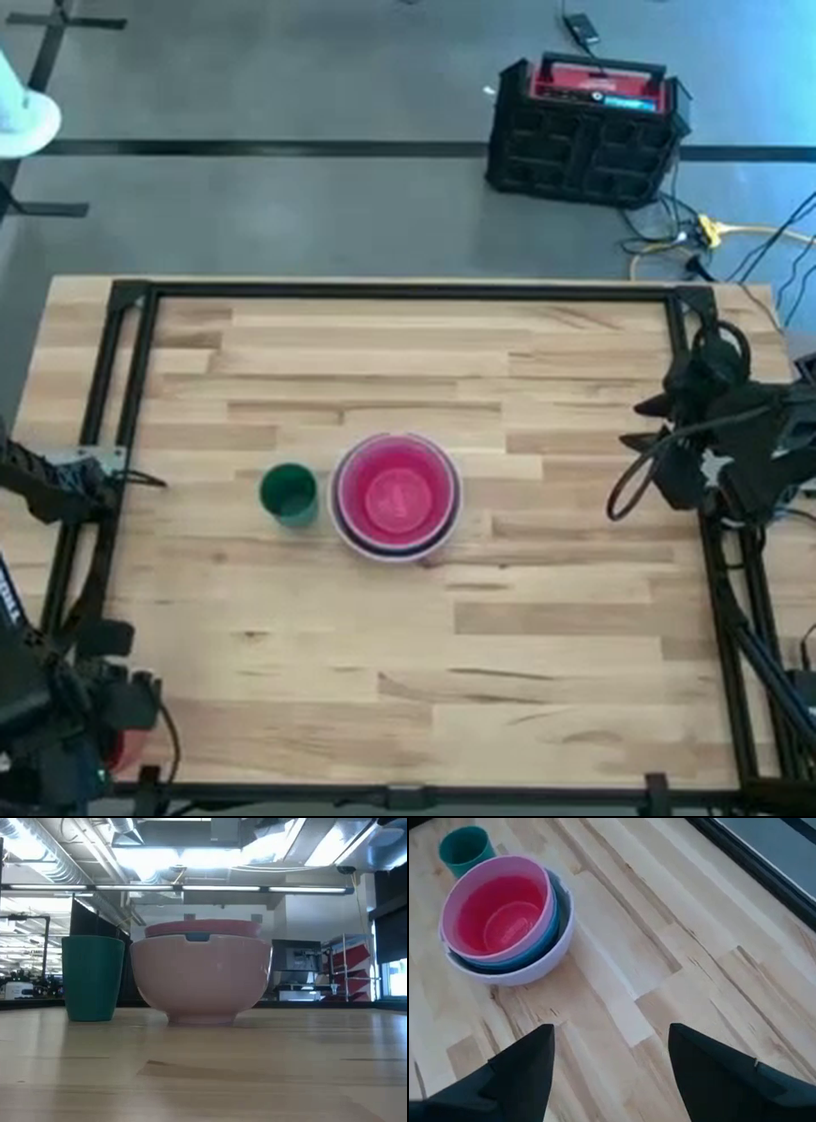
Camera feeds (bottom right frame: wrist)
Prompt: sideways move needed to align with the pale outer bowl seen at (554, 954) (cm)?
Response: Estimate: 4.9 cm left.

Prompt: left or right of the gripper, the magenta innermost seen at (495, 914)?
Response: I'd say left.

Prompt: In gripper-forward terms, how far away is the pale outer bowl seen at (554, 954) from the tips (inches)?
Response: Roughly 10.6 in.

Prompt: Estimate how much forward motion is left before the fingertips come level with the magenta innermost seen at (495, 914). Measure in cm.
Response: 35.8 cm in the pointing direction.

